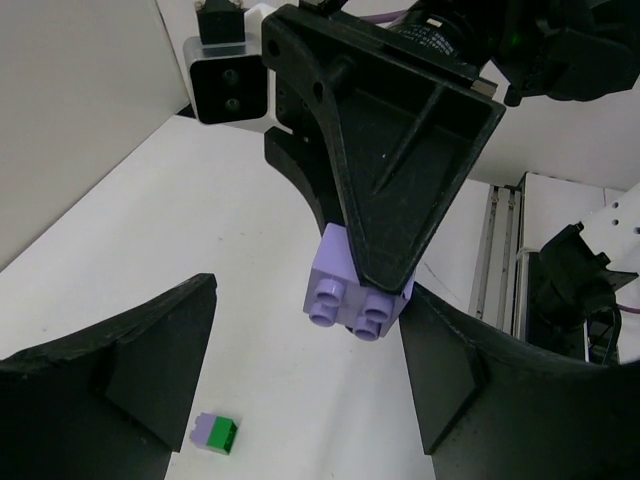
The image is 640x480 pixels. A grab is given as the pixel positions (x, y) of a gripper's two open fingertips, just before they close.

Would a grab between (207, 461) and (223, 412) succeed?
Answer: Yes

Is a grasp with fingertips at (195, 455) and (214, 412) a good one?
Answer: Yes

